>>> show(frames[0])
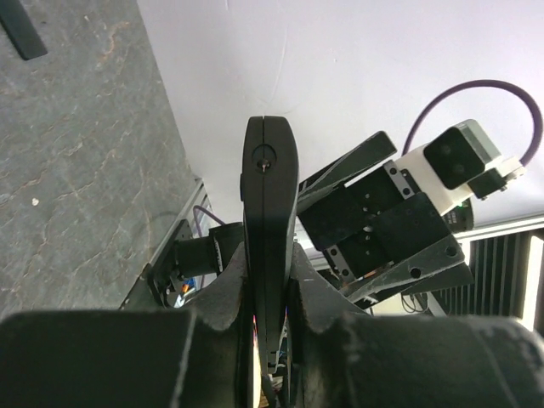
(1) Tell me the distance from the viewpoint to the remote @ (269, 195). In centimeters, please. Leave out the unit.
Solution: 7.9
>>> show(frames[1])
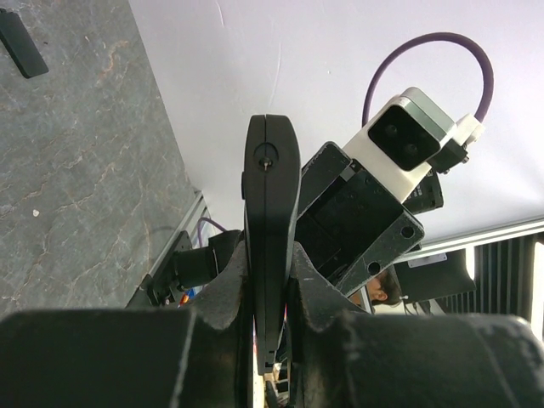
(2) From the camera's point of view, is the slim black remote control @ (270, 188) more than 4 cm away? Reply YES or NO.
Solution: YES
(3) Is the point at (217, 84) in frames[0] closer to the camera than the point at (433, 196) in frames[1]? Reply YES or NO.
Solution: NO
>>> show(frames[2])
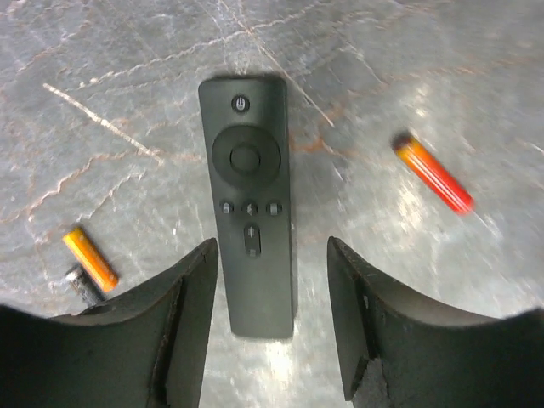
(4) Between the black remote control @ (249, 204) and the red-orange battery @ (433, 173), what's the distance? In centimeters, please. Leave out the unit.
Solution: 8.5
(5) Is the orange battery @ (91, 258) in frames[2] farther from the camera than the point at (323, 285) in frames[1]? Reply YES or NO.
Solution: YES
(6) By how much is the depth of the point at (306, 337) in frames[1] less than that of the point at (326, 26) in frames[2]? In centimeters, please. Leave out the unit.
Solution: 7.4
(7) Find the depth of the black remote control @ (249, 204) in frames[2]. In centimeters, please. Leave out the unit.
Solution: 16.2
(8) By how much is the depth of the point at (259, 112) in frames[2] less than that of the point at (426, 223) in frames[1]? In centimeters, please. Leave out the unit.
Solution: 72.6
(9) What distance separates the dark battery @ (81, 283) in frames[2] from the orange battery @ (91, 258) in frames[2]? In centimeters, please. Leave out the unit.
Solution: 2.6
